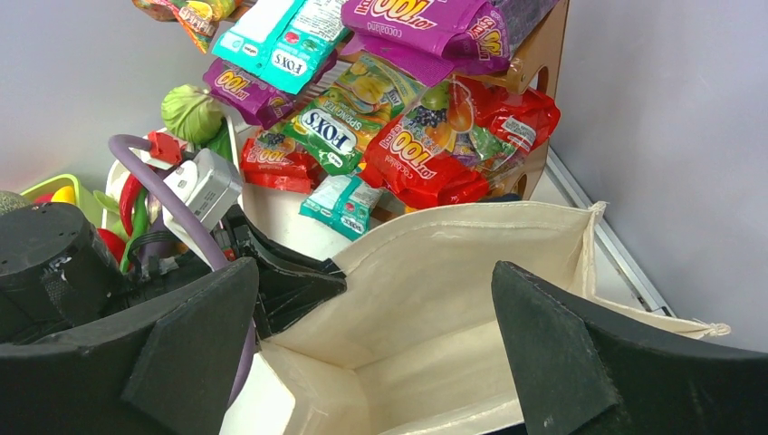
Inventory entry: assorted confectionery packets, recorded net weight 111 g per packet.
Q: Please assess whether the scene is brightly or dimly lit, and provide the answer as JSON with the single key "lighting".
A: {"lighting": "bright"}
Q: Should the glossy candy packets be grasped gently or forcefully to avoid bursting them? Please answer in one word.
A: Gently
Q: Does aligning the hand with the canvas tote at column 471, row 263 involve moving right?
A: Yes.
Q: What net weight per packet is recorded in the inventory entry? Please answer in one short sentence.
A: The recorded net weight is 111 g per packet.
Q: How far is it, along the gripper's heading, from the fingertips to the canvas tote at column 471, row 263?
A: 14.0 cm.
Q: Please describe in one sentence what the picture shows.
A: The picture shows an open cream fabric bag in front of a robotic gripper, with colourful packets of sweets and a container of what appear to be toy vegetables and fruit behind it, beside pale grey walls.
